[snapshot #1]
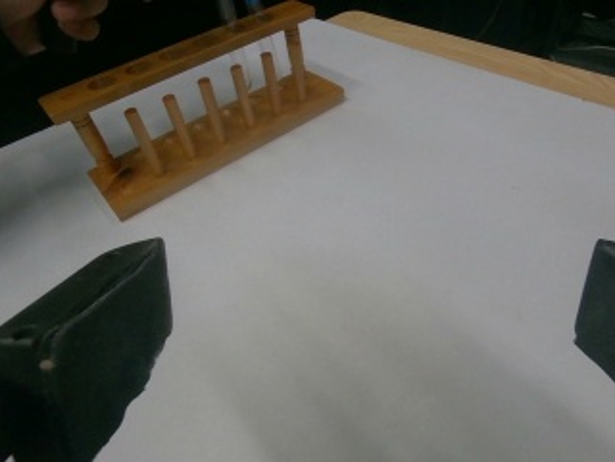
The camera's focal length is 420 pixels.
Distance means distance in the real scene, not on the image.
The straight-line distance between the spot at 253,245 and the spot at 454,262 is 13.9 cm.
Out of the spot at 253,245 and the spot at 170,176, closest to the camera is the spot at 253,245.
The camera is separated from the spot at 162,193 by 34.5 cm.
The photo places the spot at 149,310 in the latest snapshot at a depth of 7.9 cm.
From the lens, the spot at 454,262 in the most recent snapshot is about 26.5 cm away.
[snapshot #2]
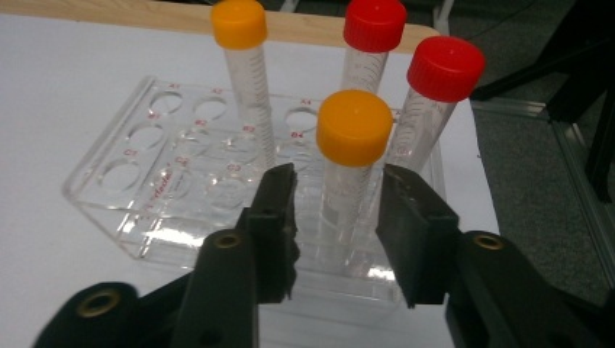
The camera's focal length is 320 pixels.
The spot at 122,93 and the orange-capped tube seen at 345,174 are 25.9 cm apart.
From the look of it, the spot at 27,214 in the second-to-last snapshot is 35.9 cm from the camera.
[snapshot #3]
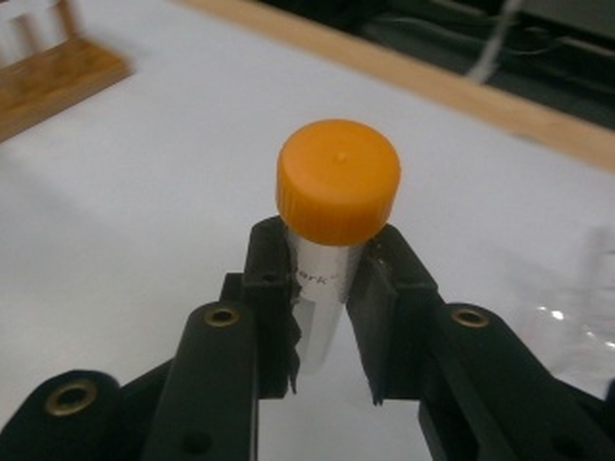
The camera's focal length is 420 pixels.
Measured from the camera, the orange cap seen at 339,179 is 5.4 cm away.
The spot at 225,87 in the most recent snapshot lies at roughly 37.6 cm from the camera.
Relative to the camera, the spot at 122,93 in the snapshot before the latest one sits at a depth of 27.1 cm.
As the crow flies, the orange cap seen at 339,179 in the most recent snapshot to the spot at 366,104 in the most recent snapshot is 34.4 cm.
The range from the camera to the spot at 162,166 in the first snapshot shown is 35.1 cm.
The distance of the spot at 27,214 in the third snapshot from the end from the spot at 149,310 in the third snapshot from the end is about 34.6 cm.
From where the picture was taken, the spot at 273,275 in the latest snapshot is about 7.7 cm away.
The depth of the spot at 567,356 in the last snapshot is 24.0 cm.
